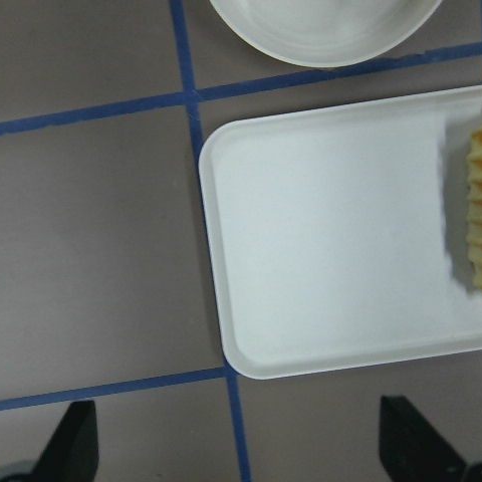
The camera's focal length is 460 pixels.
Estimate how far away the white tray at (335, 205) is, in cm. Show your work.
Physical span ≈ 22.5 cm
Edge pixels: (356, 104), (391, 360)
Apparent span = √((391 - 356)² + (360 - 104)²) = 258 px
Distance from the camera = focal length × physical span / apparent span = 460 × 22.5 / 258 = 40.1 cm
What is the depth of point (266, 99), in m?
0.373
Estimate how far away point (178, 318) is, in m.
0.410
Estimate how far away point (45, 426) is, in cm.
43.0
